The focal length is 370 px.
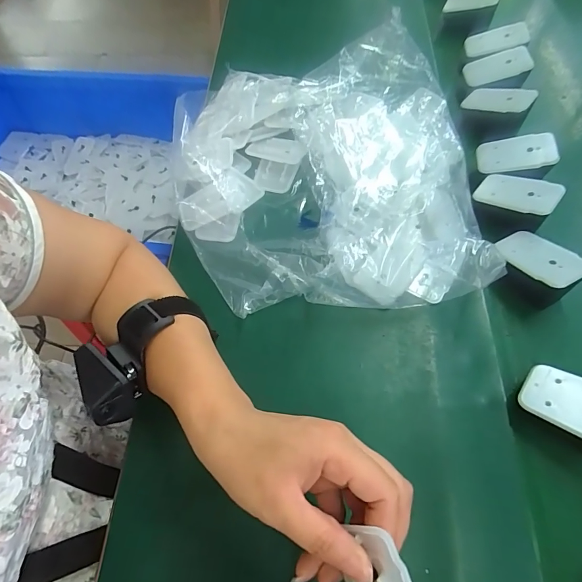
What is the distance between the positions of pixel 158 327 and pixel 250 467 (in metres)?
0.120

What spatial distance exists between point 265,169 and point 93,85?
0.512 metres

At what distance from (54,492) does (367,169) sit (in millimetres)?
394

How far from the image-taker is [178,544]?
264 mm

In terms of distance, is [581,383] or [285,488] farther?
[581,383]

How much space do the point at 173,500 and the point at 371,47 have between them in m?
0.459

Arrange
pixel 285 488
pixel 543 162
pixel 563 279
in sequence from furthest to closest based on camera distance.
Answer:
1. pixel 543 162
2. pixel 563 279
3. pixel 285 488

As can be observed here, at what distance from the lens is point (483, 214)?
36.7 centimetres

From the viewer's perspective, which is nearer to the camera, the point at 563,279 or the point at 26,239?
the point at 26,239

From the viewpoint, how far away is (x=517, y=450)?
0.934 ft

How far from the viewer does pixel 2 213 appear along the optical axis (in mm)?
208

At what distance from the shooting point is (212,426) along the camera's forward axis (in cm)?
20.9

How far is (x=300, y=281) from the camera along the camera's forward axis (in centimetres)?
33.7

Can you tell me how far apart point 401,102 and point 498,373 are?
0.948 ft

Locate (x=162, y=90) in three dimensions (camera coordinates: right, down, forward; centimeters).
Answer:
(-24.0, -37.0, 69.4)

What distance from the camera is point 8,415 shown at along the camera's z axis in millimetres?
185

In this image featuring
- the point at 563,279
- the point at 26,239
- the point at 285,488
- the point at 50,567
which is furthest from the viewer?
the point at 563,279

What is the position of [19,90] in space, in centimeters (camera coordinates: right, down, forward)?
(-52.1, -38.2, 70.8)

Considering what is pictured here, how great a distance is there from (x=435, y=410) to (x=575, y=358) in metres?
0.132

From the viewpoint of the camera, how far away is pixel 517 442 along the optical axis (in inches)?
11.29

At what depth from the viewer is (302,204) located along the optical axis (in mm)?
396

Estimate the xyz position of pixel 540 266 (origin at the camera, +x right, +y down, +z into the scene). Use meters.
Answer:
(0.207, -0.020, 0.319)
